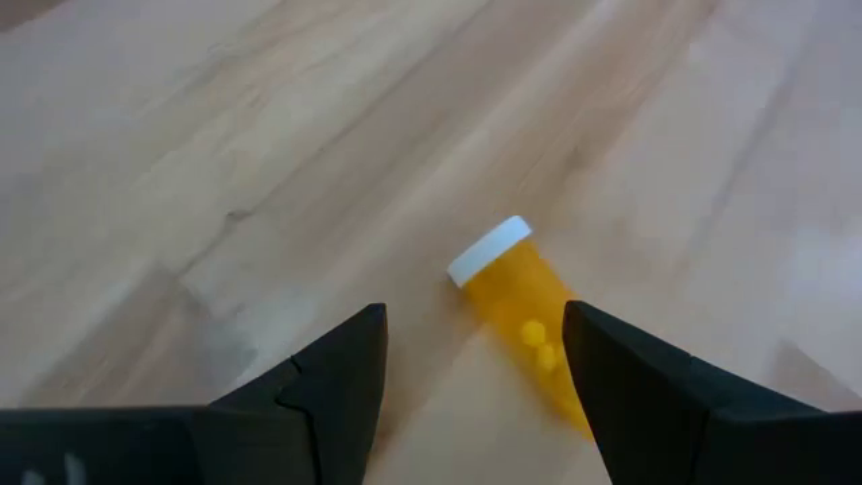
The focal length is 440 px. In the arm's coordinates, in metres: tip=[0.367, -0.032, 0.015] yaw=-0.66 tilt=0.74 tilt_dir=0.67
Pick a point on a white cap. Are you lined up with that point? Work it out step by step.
White cap: pixel (507, 235)
Spot straight below the gripper: (455, 336)
Offset right in the picture: about 0.014 m
Offset up in the picture: about 0.029 m
Picture right, in the arm's axes = (cos(yaw), sin(yaw)) = (cos(-0.66), sin(-0.66)) = (0.790, -0.613)
Picture up, in the arm's axes = (-sin(yaw), cos(yaw)) = (0.613, 0.790)
Move = offset right * picture right + offset up * picture up = 0.014 * (0.790, -0.613) + 0.029 * (0.613, 0.790) = (0.029, 0.014) m
New position = tip + move = (0.367, -0.032) + (0.029, 0.014) = (0.396, -0.018) m
Distance to move = sqrt(0.029^2 + 0.014^2) = 0.032 m
Lined up (within 0.02 m)? 0.032 >= 0.02, so no
